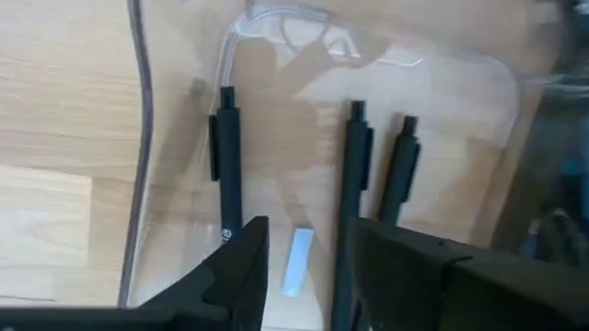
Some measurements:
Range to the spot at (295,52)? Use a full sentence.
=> The picture puts the spot at (295,52) at a depth of 6.2 inches.
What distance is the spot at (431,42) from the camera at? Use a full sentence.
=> The estimated depth of the spot at (431,42) from the camera is 6.5 inches.
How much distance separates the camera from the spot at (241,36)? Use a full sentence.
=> Seen from the camera, the spot at (241,36) lies at a depth of 6.0 inches.
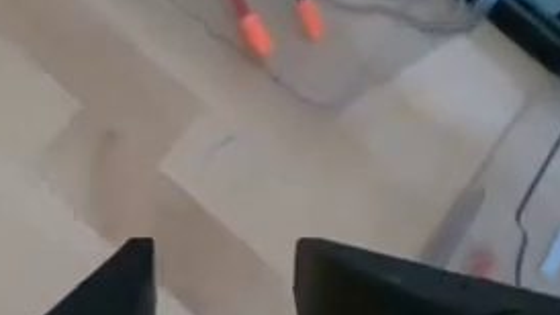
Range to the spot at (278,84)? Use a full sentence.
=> The picture puts the spot at (278,84) at a depth of 15.5 inches.
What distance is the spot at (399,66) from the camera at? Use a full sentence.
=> The estimated depth of the spot at (399,66) from the camera is 17.1 inches.
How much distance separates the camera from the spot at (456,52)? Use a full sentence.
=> Seen from the camera, the spot at (456,52) lies at a depth of 18.0 inches.
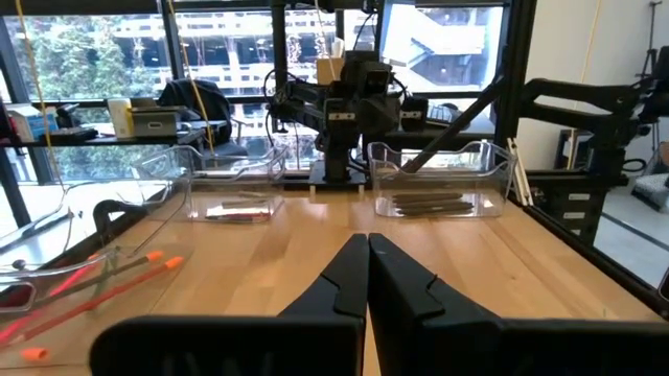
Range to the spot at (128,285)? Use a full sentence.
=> The picture puts the spot at (128,285) at a depth of 16.4 inches.
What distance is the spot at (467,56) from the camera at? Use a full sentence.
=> The estimated depth of the spot at (467,56) from the camera is 123.9 inches.
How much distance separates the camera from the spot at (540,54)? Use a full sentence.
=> Seen from the camera, the spot at (540,54) lies at a depth of 104.2 inches.
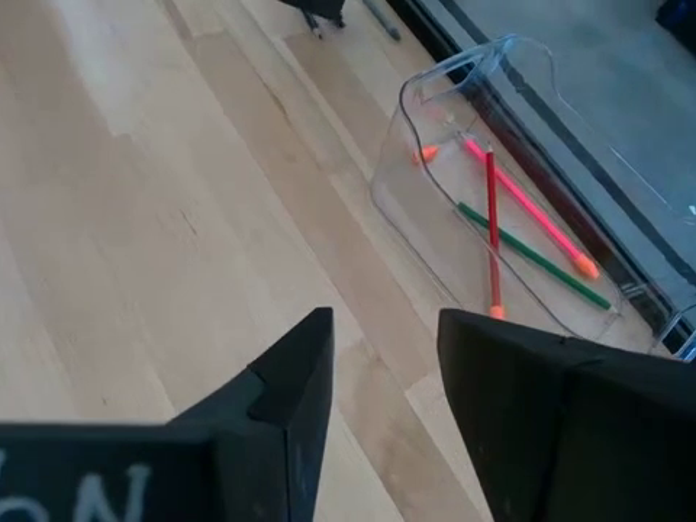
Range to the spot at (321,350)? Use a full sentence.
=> The picture puts the spot at (321,350) at a depth of 3.4 inches.
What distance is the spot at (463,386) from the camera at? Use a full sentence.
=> The estimated depth of the spot at (463,386) from the camera is 3.7 inches.
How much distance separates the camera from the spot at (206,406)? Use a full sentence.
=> Seen from the camera, the spot at (206,406) lies at a depth of 2.6 inches.
